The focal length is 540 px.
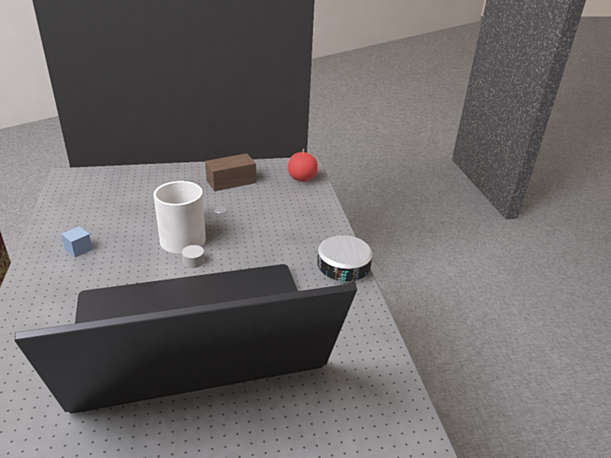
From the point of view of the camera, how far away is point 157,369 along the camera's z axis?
22.23 inches

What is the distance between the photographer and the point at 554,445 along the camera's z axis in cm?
130.5

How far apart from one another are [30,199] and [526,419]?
6.333ft

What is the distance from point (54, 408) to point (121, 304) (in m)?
0.169

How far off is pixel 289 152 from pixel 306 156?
0.314 metres

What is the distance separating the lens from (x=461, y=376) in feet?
4.829

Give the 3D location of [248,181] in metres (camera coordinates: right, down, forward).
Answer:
(-0.112, -0.094, 1.056)

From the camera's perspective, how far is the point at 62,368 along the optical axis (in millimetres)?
510

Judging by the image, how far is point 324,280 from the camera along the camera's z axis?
0.823m

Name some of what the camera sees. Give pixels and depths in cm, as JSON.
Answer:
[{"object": "block", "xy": [231, 172], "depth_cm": 102.6}, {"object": "mug", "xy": [179, 217], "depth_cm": 82.7}, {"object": "cube", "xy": [76, 241], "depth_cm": 83.3}, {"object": "laptop", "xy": [185, 336], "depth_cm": 51.7}]

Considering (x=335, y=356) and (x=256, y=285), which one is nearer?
(x=335, y=356)

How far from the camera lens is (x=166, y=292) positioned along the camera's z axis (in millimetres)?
766

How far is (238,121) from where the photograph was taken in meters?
1.288

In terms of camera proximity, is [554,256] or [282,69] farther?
[554,256]

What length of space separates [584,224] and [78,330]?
7.059ft

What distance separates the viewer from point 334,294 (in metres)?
0.519

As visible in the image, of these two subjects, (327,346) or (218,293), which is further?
(218,293)

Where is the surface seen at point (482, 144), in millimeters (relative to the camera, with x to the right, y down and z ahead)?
(759, -362, 2298)
